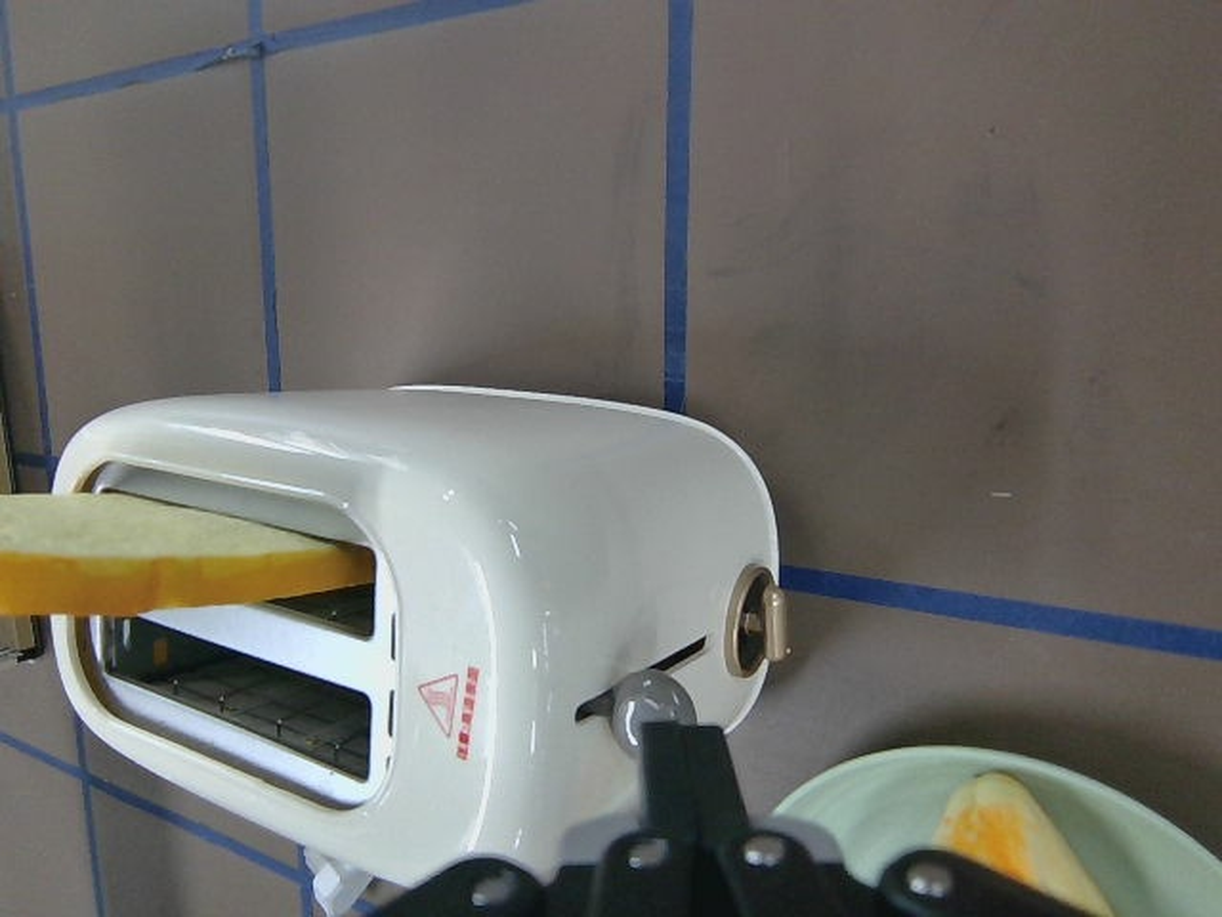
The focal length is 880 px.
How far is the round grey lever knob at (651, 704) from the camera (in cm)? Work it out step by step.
True span ≈ 2.1 cm
Edges: (611, 728), (682, 686)
Apparent span = √((682 − 611)² + (728 − 686)²) = 82 px
Depth = focal length × true span / apparent span = 880 × 2.1 / 82 = 22.5 cm
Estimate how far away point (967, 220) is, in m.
0.30
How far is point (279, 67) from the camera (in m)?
0.45
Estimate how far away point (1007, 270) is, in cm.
29.9
